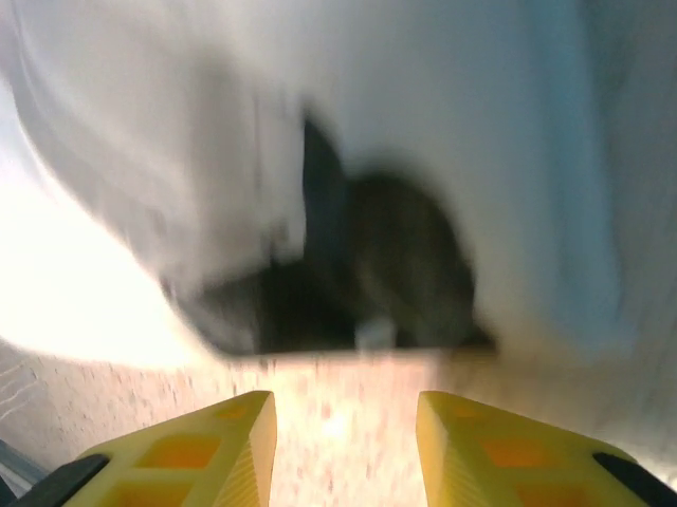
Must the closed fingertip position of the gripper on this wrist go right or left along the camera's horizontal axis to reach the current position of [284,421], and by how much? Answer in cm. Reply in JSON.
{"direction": "left", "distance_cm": 2.0}

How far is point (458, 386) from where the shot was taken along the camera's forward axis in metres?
0.094

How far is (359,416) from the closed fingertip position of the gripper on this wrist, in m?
0.026

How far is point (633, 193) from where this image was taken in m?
0.061

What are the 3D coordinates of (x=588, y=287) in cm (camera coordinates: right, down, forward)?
(4.2, 0.5, 7.0)

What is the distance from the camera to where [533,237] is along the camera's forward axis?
0.233 ft

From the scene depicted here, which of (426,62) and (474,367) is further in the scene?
(474,367)

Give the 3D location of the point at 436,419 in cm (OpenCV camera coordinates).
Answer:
(1.8, 3.0, 7.7)

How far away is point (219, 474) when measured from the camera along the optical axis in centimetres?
5.9

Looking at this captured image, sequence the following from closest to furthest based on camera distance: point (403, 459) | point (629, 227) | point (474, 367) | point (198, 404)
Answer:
point (629, 227)
point (474, 367)
point (403, 459)
point (198, 404)

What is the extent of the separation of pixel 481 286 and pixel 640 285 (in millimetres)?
25

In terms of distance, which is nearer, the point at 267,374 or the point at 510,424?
the point at 510,424

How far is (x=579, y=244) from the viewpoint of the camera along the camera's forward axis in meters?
0.068

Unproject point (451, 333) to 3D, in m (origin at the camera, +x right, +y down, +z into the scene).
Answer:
(0.023, 0.016, 0.085)

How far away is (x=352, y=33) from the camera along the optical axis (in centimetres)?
7.0

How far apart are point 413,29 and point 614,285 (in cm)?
5.3

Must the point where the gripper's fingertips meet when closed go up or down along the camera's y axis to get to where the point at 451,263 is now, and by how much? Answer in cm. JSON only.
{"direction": "up", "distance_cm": 3.3}

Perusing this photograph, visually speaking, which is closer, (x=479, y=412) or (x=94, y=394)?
(x=479, y=412)

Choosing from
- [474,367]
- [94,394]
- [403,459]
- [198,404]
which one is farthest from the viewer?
[94,394]

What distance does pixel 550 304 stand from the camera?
74mm

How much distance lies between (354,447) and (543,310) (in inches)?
2.94

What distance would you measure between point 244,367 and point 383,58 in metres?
0.103

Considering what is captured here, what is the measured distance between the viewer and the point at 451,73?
0.217 ft

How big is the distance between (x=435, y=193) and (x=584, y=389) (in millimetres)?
47

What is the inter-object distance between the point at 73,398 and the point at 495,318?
26.6 centimetres

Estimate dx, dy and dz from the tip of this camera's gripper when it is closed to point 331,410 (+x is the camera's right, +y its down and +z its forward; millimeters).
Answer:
(-4, 10, 28)

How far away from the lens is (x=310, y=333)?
0.295ft
